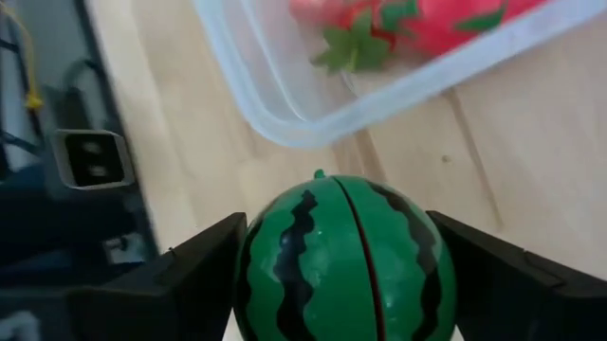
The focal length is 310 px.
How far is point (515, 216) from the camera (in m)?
0.147
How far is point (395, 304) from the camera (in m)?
0.063
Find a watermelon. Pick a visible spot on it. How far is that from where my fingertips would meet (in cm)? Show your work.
Where the fingertips would meet: pixel (334, 224), depth ≈ 10.9 cm
Watermelon: pixel (346, 276), depth ≈ 6.3 cm
Forward = object depth - fingertip depth = 6.3 - 10.9 = -4.6 cm
Right of the fingertips ≈ -0.2 cm
Down from the fingertips ≈ 0.3 cm
Straight-line distance = √(forward² + right² + down²) = √((-4.6)² + (-0.2)² + 0.3²) = 4.6 cm
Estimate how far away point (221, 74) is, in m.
0.207
